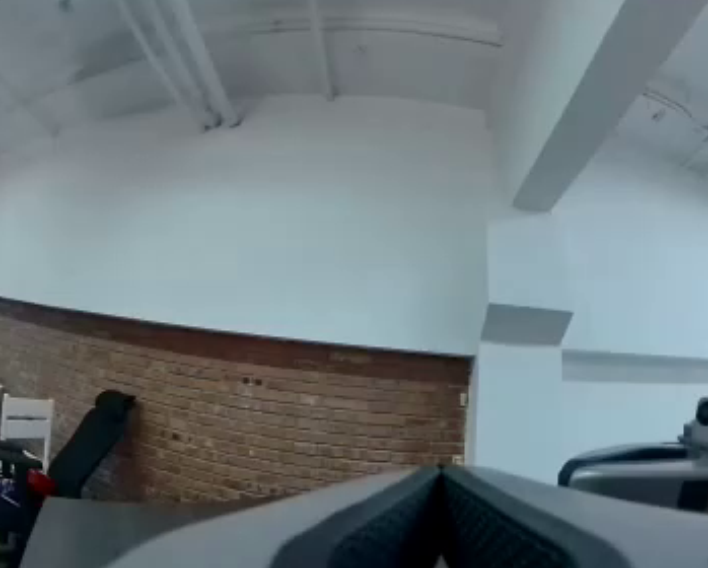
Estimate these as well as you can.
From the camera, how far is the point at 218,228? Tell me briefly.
1.75m, roughly.

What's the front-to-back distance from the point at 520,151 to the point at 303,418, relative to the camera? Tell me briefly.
Approximately 0.25m.

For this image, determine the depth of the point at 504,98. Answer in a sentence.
It's about 1.45m away.

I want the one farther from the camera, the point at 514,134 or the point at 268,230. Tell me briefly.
The point at 268,230, I'd say.

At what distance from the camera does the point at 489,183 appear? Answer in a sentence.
That's 1.61m.

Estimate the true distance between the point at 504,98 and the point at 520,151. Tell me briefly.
Straight line: 0.51m.

